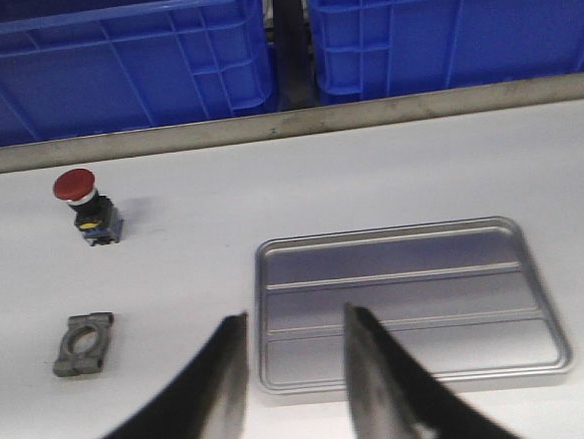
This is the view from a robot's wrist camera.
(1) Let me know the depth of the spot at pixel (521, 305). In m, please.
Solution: The spot at pixel (521, 305) sits about 0.396 m away.
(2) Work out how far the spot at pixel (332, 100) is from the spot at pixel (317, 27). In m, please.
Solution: Estimated: 0.087 m.
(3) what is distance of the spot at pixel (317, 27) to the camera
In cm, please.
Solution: The spot at pixel (317, 27) sits about 48.8 cm away.
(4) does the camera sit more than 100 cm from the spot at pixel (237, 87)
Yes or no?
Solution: No
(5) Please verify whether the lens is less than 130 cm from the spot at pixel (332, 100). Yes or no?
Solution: Yes
